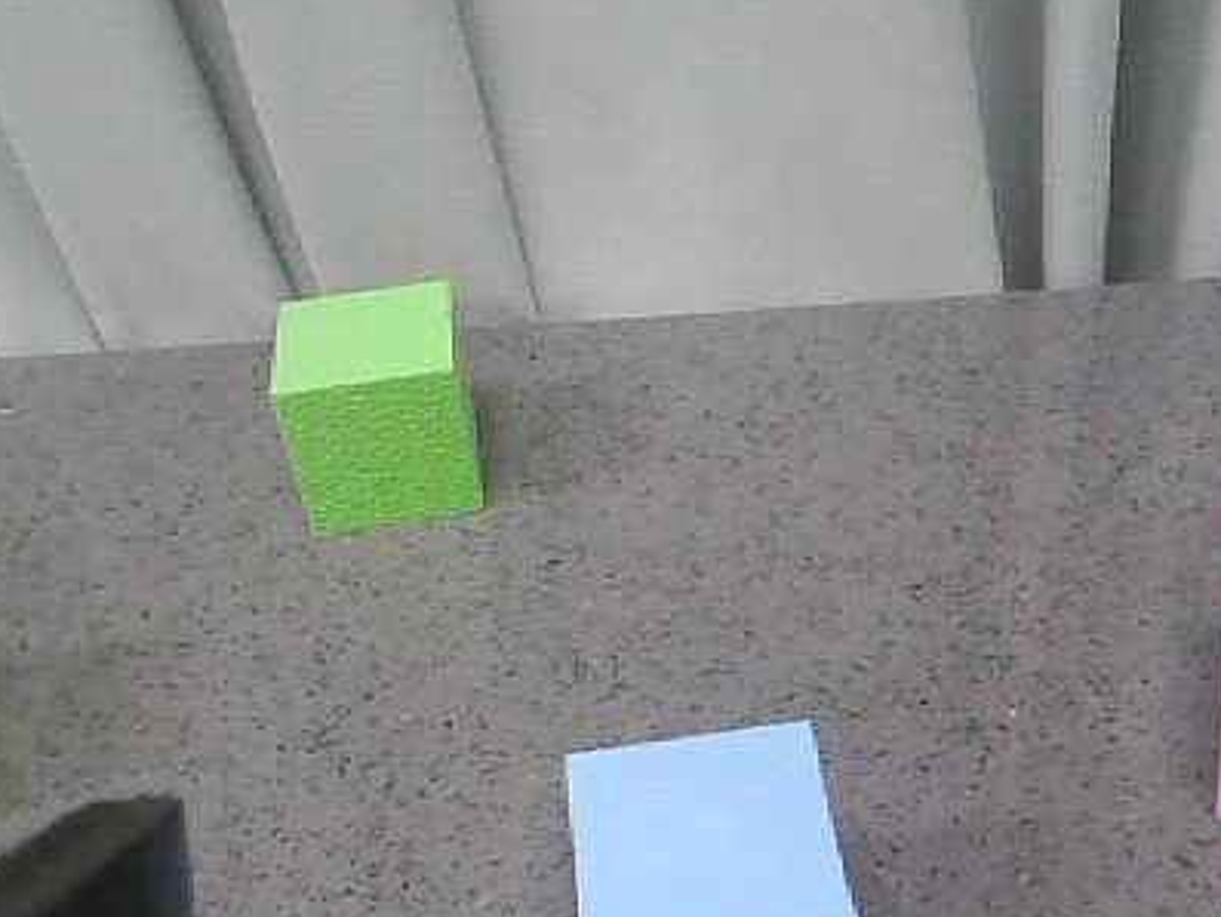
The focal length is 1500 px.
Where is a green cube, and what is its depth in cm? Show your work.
Position in the image: (367, 389)
Edges: (354, 294), (391, 522)
Apparent size = √((391 − 354)² + (522 − 294)²) = 231 px
Physical size ≈ 8.2 cm
Distance from the camera = focal length × physical size / apparent size = 1500 × 8.2 / 231 = 53.2 cm
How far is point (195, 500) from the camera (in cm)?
55.2
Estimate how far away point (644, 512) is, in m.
0.53
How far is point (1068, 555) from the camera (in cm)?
49.4
